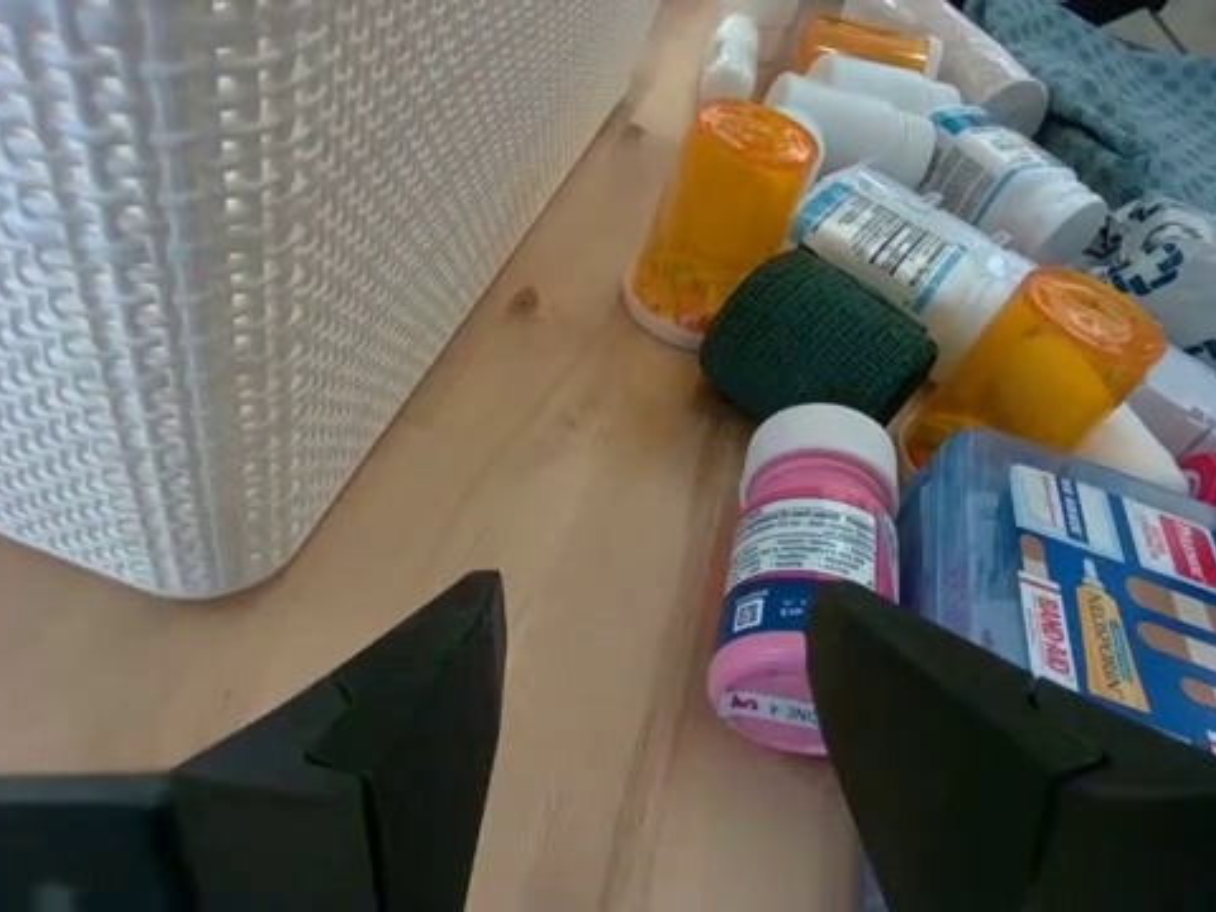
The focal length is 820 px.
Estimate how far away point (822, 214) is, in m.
0.281
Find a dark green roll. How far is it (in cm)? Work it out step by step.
Pixel: (809, 340)
Endpoints: (727, 300), (895, 409)
Size in pixels = sqrt((895 - 727)^2 + (409 - 300)^2) = 200 px
Real size: about 5.6 cm
Depth = focal length * real size / size in pixels = 820 * 5.6 / 200 = 23.0 cm
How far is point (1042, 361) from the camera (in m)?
0.222
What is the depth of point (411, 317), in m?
0.179
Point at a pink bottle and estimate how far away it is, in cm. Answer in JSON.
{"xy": [814, 533], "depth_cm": 17.9}
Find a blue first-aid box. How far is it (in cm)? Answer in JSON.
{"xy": [1159, 604], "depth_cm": 17.7}
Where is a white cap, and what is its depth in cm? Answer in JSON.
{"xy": [809, 429], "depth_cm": 20.5}
